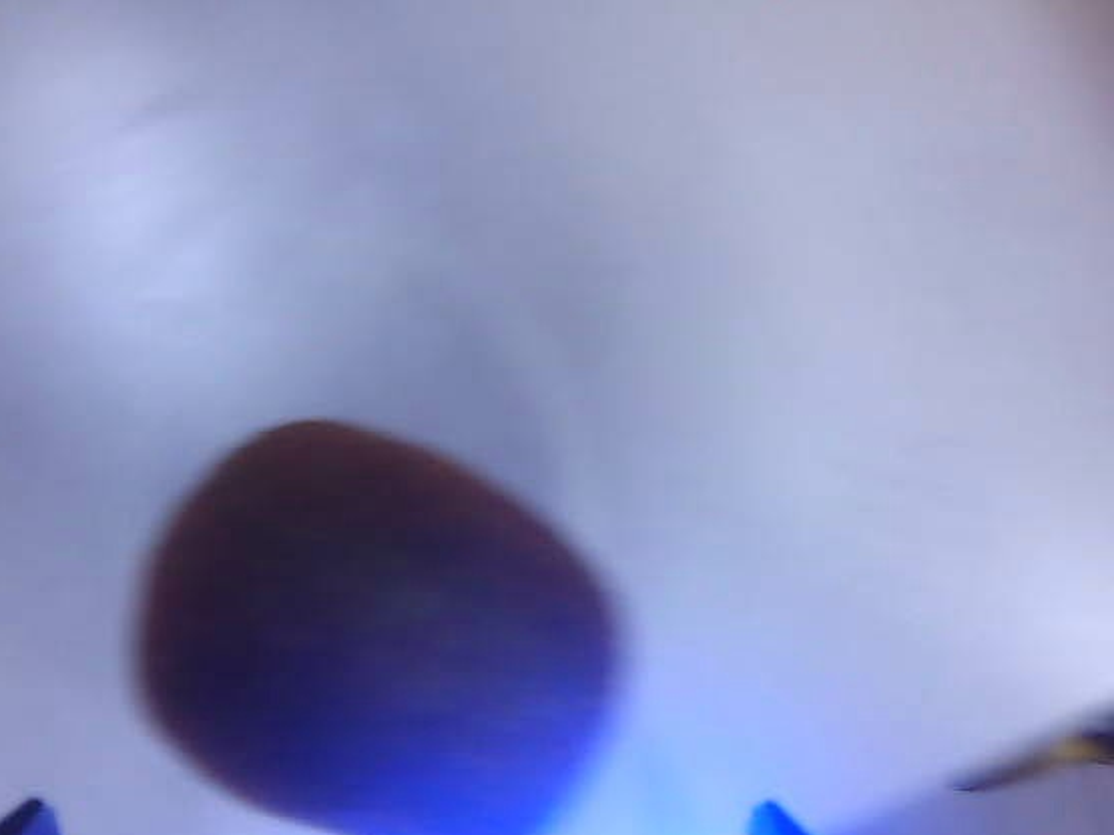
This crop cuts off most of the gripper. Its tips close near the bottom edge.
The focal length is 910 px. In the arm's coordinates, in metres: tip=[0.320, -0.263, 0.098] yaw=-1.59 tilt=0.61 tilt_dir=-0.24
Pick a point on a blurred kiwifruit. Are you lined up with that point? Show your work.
Blurred kiwifruit: pixel (376, 639)
Spot straight below the gripper: (375, 692)
Error right in the picture ≈ 0.000 m
Error up in the picture ≈ 0.010 m
Picture right, in the arm's axes = (cos(yaw), sin(yaw)) = (cos(-1.59), sin(-1.59)) = (-0.019, -1.000)
Picture up, in the arm's axes = (-sin(yaw), cos(yaw)) = (1.000, -0.019)
Move = error right × picture right + error up × picture up = 0.000 × (-0.019, -1.000) + 0.010 × (1.000, -0.019) = (0.010, 0.000) m
Goal = tip + move = (0.320, -0.263) + (0.010, 0.000) = (0.330, -0.263) m
Length of the move = √(0.010² + 0.000²) = 0.010 m
Lined up (within 0.02 m)? 0.010 < 0.02, so yes
